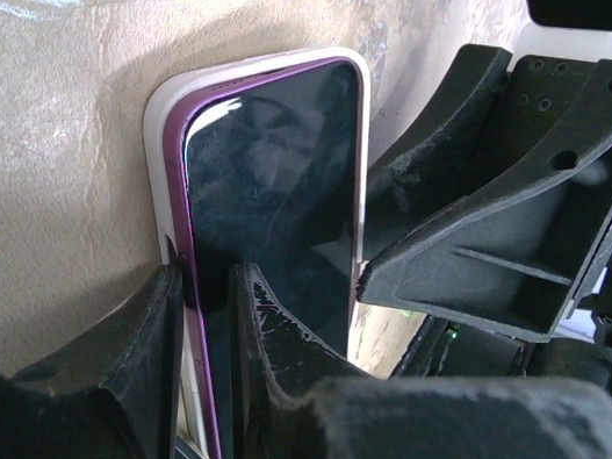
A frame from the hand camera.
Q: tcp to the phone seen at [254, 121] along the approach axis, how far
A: Around 23mm.
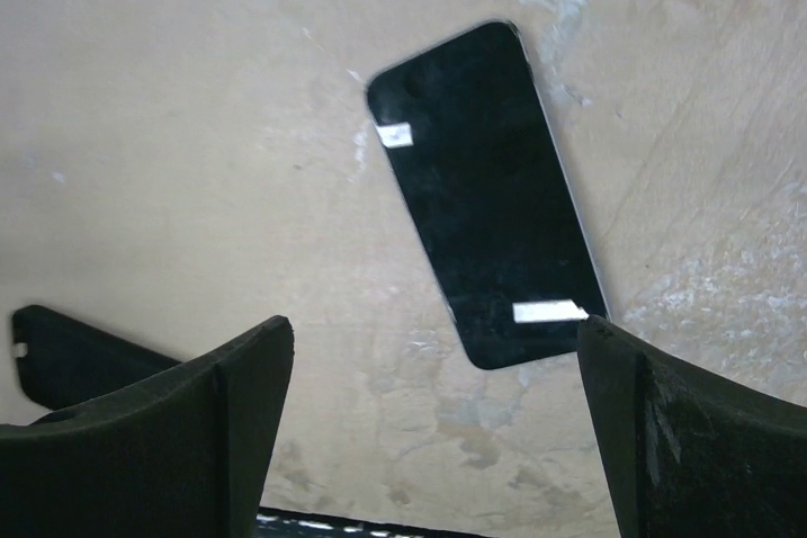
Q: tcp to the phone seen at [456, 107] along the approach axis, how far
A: Around 100mm.
